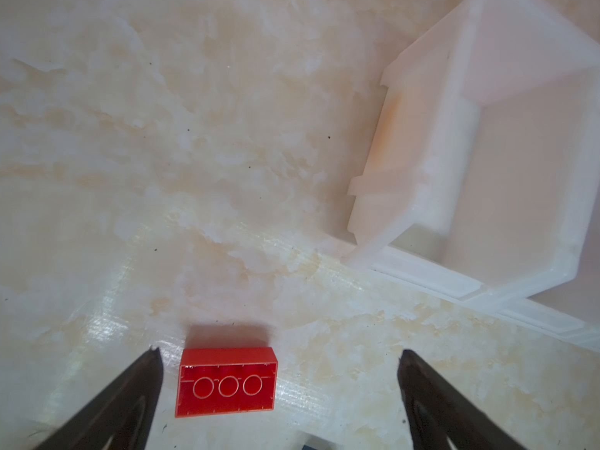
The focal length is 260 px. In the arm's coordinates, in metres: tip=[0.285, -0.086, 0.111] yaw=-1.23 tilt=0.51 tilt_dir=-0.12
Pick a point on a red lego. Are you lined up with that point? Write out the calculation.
Red lego: pixel (227, 378)
Going straight down, the gripper lands at: (244, 285)
Offset right in the picture ≈ -0.013 m
Offset up in the picture ≈ -0.053 m
Picture right, in the arm's axes = (cos(yaw), sin(yaw)) = (cos(-1.23), sin(-1.23)) = (0.334, -0.942)
Picture up, in the arm's axes = (-sin(yaw), cos(yaw)) = (0.942, 0.334)
Move = offset right × picture right + offset up × picture up = -0.013 × (0.334, -0.942) + (-0.053) × (0.942, 0.334) = (-0.054, -0.005) m
Target = tip + move = (0.285, -0.086) + (-0.054, -0.005) = (0.231, -0.091) m
Length of the move = √((-0.054)² + (-0.005)²) = 0.054 m
Lined up (within 0.02 m)? 0.054 ≥ 0.02, so no
